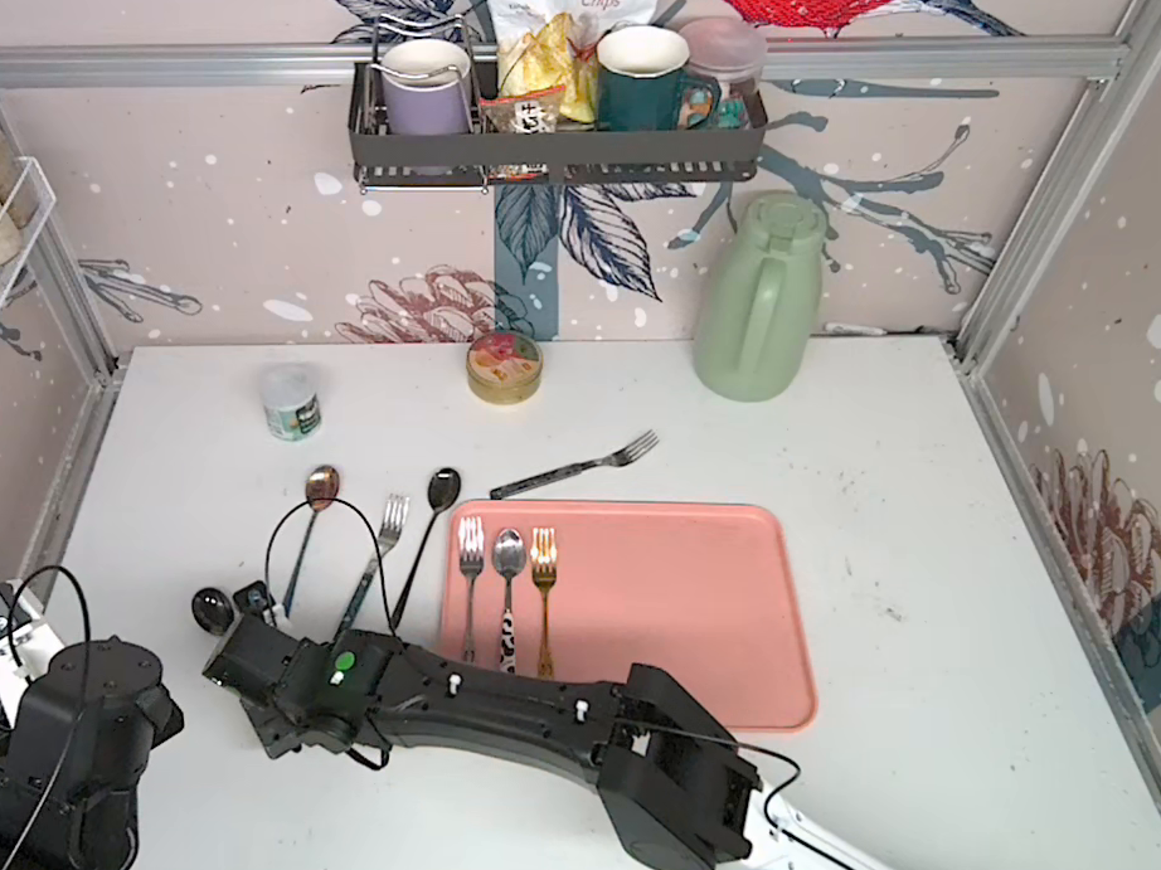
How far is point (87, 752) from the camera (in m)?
0.456
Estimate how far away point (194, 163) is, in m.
1.068
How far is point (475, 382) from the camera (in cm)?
117.3
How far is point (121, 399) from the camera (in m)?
1.207
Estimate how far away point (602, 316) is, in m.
1.255
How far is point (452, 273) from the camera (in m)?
1.211
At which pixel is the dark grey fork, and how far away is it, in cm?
(631, 452), 112.3 cm
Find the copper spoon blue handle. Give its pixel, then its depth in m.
(321, 486), 1.082 m
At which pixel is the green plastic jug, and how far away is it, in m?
(753, 326), 1.028 m
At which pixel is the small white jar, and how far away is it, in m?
(290, 393), 1.111 m
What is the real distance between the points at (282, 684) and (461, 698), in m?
0.158
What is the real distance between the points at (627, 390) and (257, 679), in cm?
64.7
